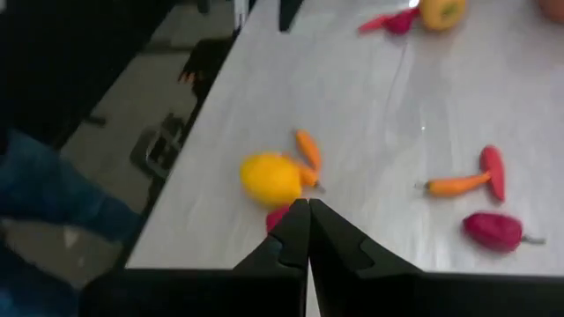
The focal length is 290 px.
- Width of the fruit at (270, 183) please. Round it. Reply in plain English.
- Edge to edge, the fruit at (270, 183) spans 5 cm.
- What's the range from the camera to the fruit at (270, 183)? Round it. Reply in plain English.
- The fruit at (270, 183) appears at a camera distance of 27 cm.
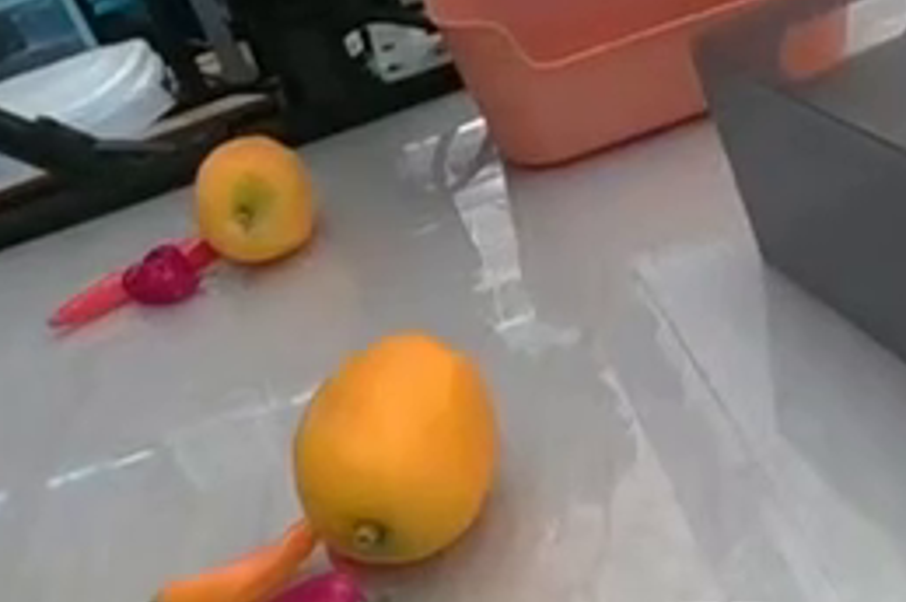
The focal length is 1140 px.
- What's the range from the camera to the fruit at (397, 446)? Round it. Reply in plain English.
- The fruit at (397, 446) appears at a camera distance of 31 cm.
